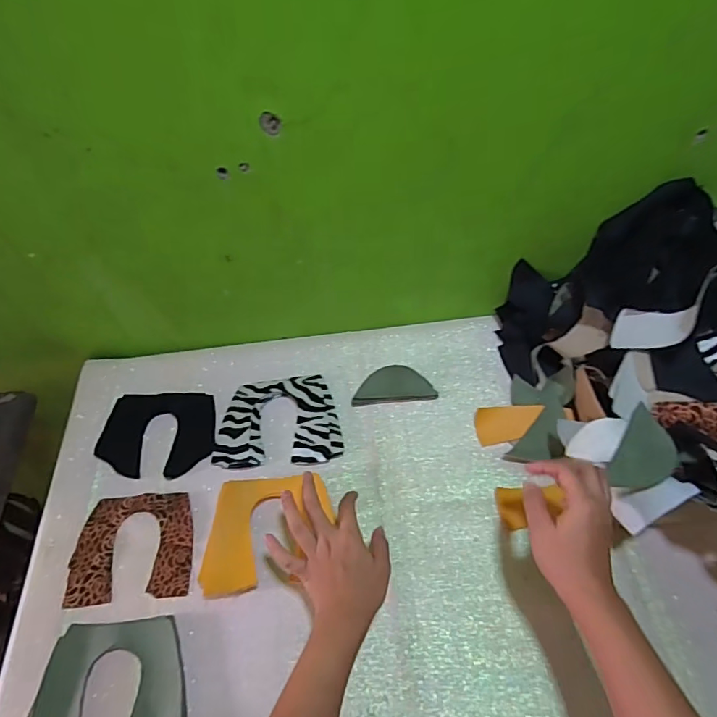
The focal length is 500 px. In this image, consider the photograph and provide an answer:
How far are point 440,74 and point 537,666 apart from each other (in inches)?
23.16

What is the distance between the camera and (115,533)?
2.010 ft

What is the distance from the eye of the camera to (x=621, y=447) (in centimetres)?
52.3

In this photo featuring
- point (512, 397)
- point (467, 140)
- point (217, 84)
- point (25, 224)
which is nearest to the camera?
point (217, 84)

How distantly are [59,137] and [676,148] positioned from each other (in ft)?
2.135

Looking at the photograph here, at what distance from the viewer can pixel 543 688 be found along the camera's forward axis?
0.496 meters

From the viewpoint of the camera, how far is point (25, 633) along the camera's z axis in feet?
1.795

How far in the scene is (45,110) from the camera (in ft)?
1.555

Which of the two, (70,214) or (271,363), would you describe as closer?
(70,214)

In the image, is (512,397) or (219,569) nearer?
(219,569)

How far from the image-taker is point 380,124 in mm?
502

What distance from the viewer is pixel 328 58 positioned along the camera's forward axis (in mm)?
457

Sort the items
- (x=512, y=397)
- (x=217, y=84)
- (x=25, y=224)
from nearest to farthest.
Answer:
1. (x=217, y=84)
2. (x=25, y=224)
3. (x=512, y=397)

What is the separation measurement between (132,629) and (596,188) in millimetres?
727

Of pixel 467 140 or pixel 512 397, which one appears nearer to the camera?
pixel 467 140

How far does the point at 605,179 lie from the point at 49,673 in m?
0.816

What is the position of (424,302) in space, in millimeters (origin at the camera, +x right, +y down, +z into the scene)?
(94, -80, 711)

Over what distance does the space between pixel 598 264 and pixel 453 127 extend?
0.260m

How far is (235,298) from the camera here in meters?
0.684

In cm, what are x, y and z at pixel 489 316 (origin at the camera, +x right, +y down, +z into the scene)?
(19.7, -6.4, 75.3)

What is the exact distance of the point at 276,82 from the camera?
46.7 cm

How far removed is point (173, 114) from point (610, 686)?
2.024ft

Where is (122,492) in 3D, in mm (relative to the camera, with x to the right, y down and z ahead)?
(-303, 172, 641)
